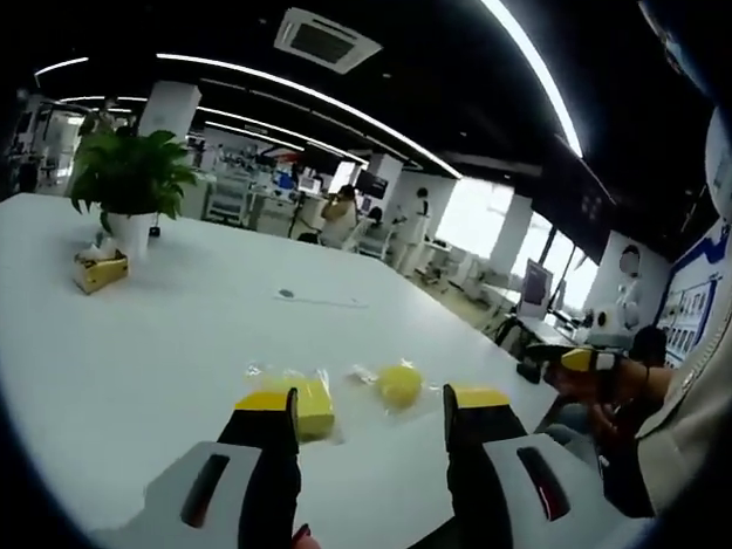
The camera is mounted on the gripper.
Between the spot at pixel (296, 97) and the spot at pixel (310, 193), the one more in the foreground is the spot at pixel (310, 193).
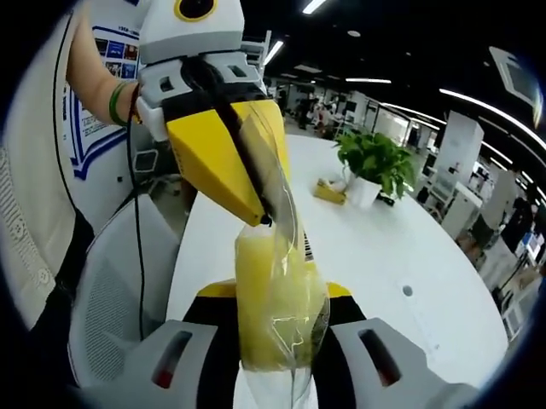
Between the spot at pixel (388, 251) and the spot at pixel (409, 271), the one more in the foreground is the spot at pixel (409, 271).
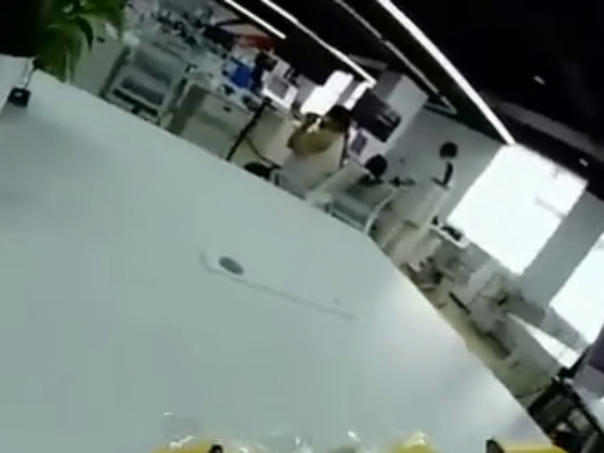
Between the spot at pixel (234, 258) and the spot at pixel (152, 10), the one more in the foreground is the spot at pixel (234, 258).
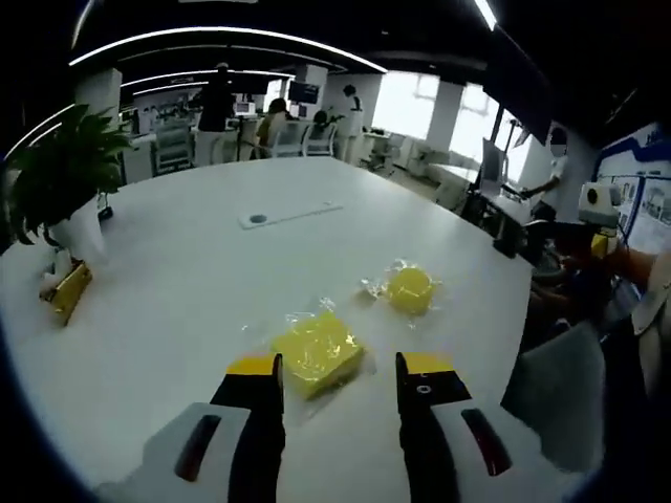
Between the spot at pixel (155, 236) and the spot at pixel (232, 296), the one more in the foreground is the spot at pixel (232, 296).
